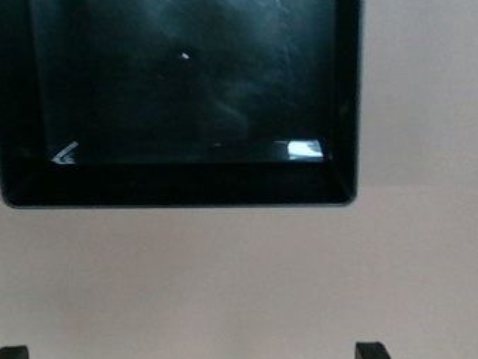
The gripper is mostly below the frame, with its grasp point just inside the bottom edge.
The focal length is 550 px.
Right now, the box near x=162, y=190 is 381 mm from the gripper tips.
